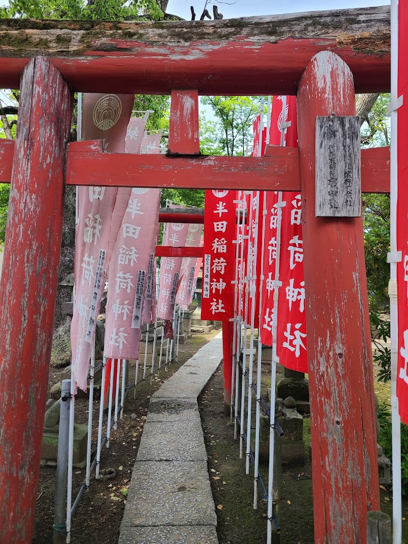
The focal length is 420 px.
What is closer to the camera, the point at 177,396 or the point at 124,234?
the point at 124,234

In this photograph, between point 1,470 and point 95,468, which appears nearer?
point 1,470

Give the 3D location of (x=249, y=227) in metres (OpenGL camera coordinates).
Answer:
(0.59, 0.58, -5.39)

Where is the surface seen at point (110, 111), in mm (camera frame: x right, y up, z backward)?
(-785, 1347, -3490)

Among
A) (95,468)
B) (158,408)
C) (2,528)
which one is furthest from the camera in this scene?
(158,408)

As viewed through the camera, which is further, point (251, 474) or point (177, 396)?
point (177, 396)

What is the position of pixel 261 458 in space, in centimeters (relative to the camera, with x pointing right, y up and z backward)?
(69, -224, -500)

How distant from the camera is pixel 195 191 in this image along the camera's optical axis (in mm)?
16641

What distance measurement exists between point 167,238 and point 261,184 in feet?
25.2

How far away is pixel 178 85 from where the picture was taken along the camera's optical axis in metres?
3.08

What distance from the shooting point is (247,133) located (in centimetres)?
1812

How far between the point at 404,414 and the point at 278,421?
333 cm

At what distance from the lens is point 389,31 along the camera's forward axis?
288 cm

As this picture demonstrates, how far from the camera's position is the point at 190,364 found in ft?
37.4

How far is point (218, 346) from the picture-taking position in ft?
49.1

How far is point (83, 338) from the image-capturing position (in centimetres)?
344

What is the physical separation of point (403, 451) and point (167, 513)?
2.49 metres

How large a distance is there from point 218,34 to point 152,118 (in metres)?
8.54

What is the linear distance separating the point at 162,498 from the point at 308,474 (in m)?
1.75

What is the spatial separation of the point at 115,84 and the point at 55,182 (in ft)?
2.90

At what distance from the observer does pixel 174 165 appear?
9.70ft

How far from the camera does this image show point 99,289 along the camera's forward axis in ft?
12.1

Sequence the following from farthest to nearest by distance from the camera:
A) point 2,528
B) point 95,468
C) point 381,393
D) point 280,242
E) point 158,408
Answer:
1. point 381,393
2. point 158,408
3. point 95,468
4. point 280,242
5. point 2,528
